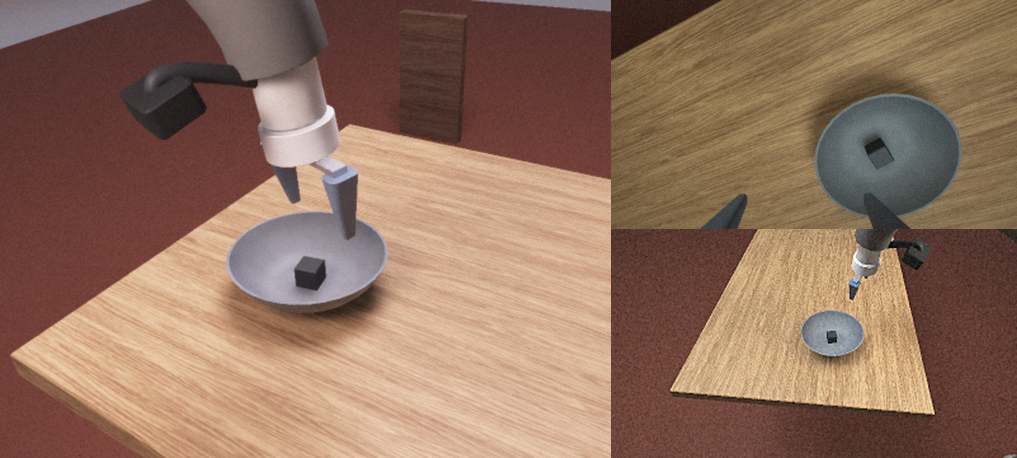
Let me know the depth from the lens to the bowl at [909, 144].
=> 26.4cm
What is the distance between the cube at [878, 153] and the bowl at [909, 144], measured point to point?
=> 5.1cm
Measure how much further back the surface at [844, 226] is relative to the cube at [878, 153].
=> 7.9cm
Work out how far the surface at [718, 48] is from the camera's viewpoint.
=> 24.3cm
